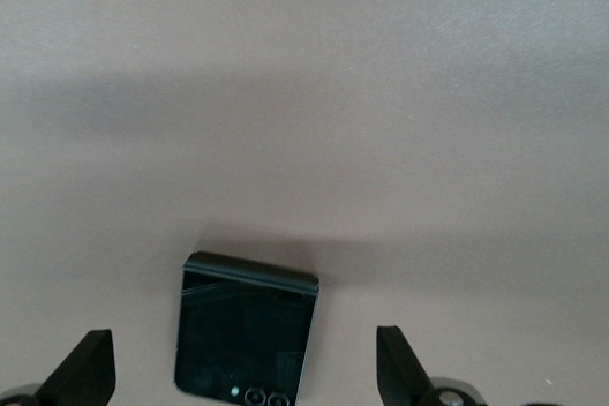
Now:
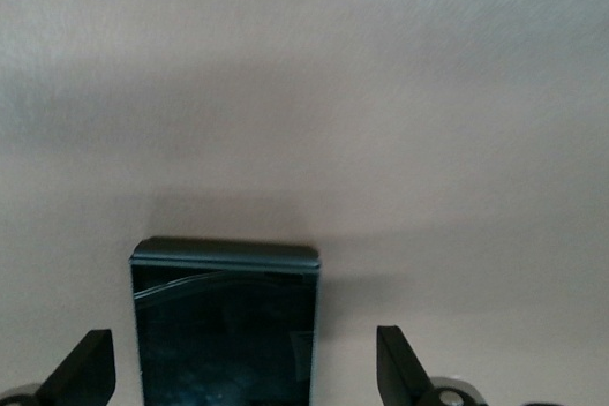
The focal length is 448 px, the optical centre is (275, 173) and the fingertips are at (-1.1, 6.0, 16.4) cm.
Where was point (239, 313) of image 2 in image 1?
[255, 316]
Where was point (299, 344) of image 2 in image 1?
[295, 345]
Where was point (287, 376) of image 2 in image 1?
[283, 368]
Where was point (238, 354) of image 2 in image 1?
[250, 346]
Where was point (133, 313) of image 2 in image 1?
[179, 305]
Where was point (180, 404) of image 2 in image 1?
[202, 377]
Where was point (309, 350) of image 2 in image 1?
[302, 350]
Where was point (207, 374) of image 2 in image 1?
[225, 358]
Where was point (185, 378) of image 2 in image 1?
[208, 359]
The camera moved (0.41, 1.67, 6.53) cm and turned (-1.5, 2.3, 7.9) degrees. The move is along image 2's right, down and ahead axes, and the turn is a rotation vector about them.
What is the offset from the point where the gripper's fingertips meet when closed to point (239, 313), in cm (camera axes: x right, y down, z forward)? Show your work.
In image 1: (255, 316)
Lens distortion: small, but the shift is too small to rely on once the turn is undone
Depth ≈ 16.7 cm
Right of the camera = (x - centre x) · depth / focal length = (239 - 275) · 16.7 / 448 = -1.3 cm
Down from the camera = (y - centre y) · depth / focal length = (313 - 173) · 16.7 / 448 = 5.2 cm
Offset = (right, down, depth) - fingertips = (-1.3, 5.2, 16.7) - (-1.1, 6.0, 16.4) = (-0.2, -0.8, 0.3) cm
If I closed now, would that point be between the fingertips? yes
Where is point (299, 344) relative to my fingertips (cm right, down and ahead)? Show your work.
In image 1: (295, 345)
Lens distortion: small
Without the rotation = (295, 345) rotated by (1.5, -2.3, -7.9) degrees = (299, 328)
Shift in y = 328 - 344 = -16 px
Pixels from centre = 328 - 173 = 155 px
Depth = (focal length · move down - pixels from centre · move ahead) / shift = (448 · 1.67 - 155 · 6.53) / (-16) = (748.16 - 1012.15) / (-16) = -263.99 / (-16) = 16.5 cm
Right of the camera = (x - centre x) · depth / focal length = (299 - 275) · 16.5 / 448 = 0.9 cm
Down from the camera = (y - centre y) · depth / focal length = (344 - 173) · 16.5 / 448 = 6.3 cm
Offset = (right, down, depth) - fingertips = (0.9, 6.3, 16.5) - (-1.1, 6.0, 16.4) = (2.0, 0.3, 0.1) cm
If I closed now, would that point be between the fingertips? yes
